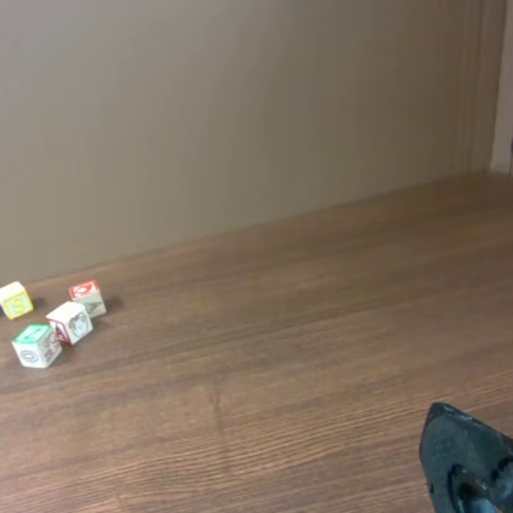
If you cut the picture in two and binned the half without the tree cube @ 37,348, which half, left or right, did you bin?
right
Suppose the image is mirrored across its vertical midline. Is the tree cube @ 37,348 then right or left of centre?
right
